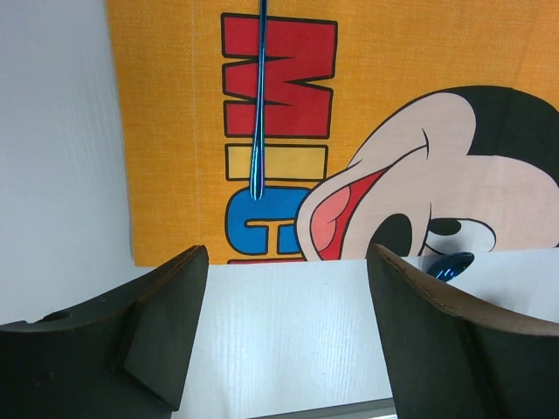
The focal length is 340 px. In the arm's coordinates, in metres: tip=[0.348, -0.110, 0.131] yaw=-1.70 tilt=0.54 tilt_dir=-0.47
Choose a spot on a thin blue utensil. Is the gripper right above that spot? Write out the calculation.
Thin blue utensil: at (257, 163)
Where the gripper would land: (257, 183)
Gap right in the image ≈ 0.000 m
Gap up in the image ≈ 0.015 m
Image right, in the arm's axes = (cos(yaw), sin(yaw)) = (cos(-1.70), sin(-1.70)) = (-0.129, -0.992)
Image up, in the arm's axes = (-sin(yaw), cos(yaw)) = (0.992, -0.129)
Move = gap right × image right + gap up × image up = 0.000 × (-0.129, -0.992) + 0.015 × (0.992, -0.129) = (0.015, -0.002) m
Target = tip + move = (0.348, -0.110) + (0.015, -0.002) = (0.363, -0.112) m
Distance to move = √(0.015² + (-0.002)²) = 0.015 m
Lined up (within 0.02 m)? 0.015 < 0.02, so yes
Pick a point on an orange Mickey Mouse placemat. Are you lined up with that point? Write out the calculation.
Orange Mickey Mouse placemat: at (412, 126)
Where the gripper would land: (257, 183)
Gap right in the image ≈ 0.117 m
Gap up in the image ≈ 0.037 m
Image right, in the arm's axes = (cos(yaw), sin(yaw)) = (cos(-1.70), sin(-1.70)) = (-0.129, -0.992)
Image up, in the arm's axes = (-sin(yaw), cos(yaw)) = (0.992, -0.129)
Move = gap right × image right + gap up × image up = 0.117 × (-0.129, -0.992) + 0.037 × (0.992, -0.129) = (0.022, -0.121) m
Target = tip + move = (0.348, -0.110) + (0.022, -0.121) = (0.370, -0.231) m
Distance to move = √(0.022² + (-0.121)²) = 0.123 m
Lined up (within 0.02 m)? 0.123 ≥ 0.02, so no
